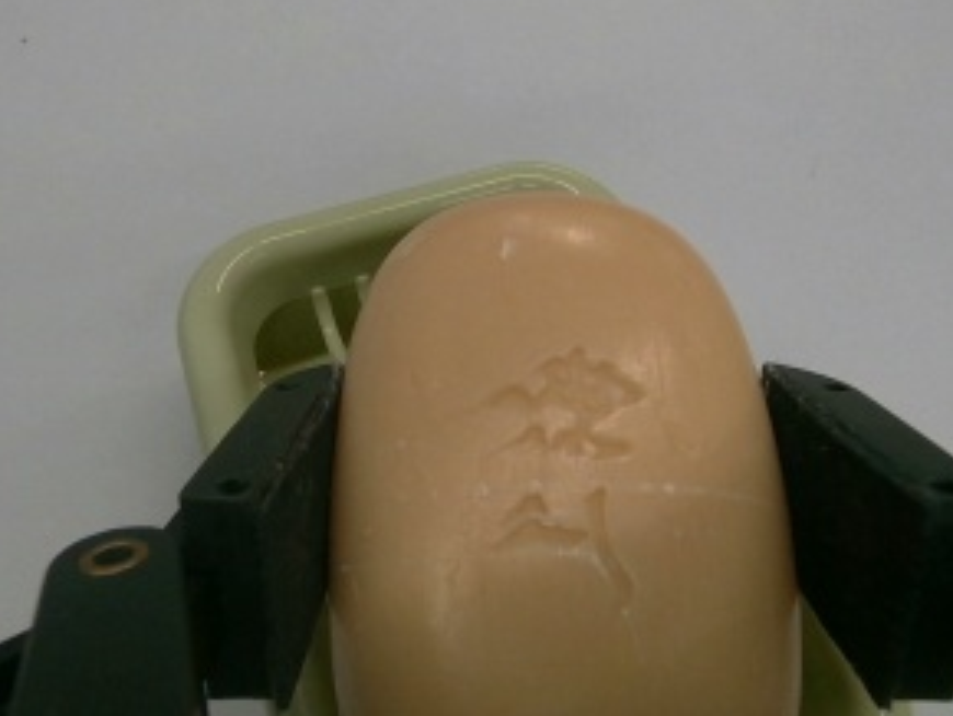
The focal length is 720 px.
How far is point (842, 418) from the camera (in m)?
0.082
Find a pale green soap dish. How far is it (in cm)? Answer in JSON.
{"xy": [274, 293], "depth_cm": 13.0}
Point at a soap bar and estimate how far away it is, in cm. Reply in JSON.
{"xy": [566, 599], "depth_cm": 7.1}
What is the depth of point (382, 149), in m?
0.180
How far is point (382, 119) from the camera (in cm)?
18.5
